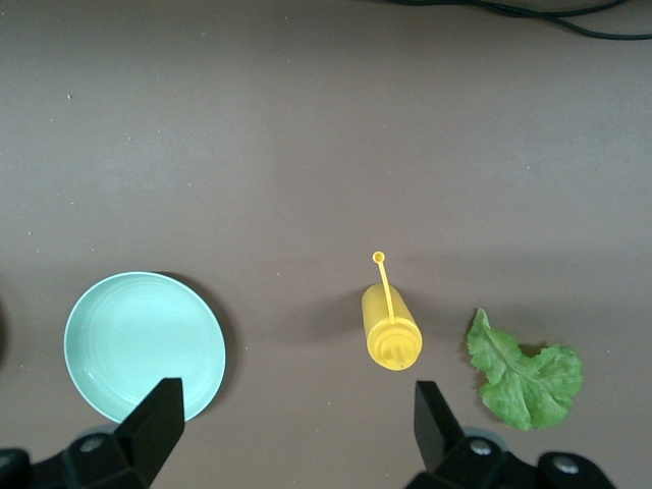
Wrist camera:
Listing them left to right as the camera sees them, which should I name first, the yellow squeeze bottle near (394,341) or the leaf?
the yellow squeeze bottle
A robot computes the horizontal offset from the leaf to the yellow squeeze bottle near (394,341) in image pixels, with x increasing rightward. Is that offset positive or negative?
negative
